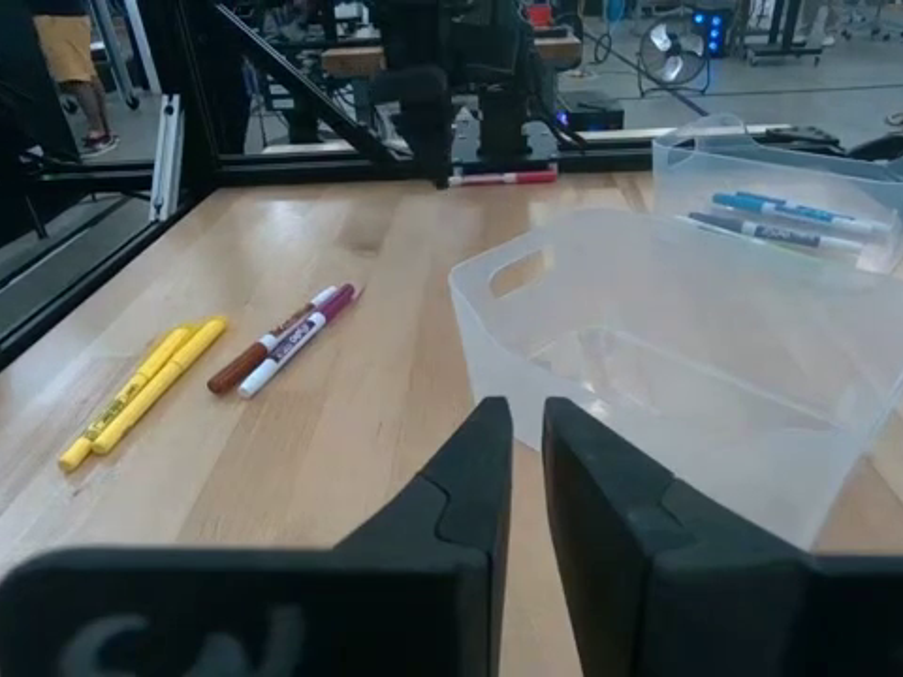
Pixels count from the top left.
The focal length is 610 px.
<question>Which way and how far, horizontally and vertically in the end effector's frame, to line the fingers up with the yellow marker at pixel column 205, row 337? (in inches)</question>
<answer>left: 7.5 inches, down: 3.6 inches</answer>
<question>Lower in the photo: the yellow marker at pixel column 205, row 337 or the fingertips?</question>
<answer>the fingertips</answer>
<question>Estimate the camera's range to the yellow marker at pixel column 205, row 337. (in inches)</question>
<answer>~16.5 inches</answer>
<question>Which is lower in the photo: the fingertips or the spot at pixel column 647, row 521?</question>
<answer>the spot at pixel column 647, row 521</answer>
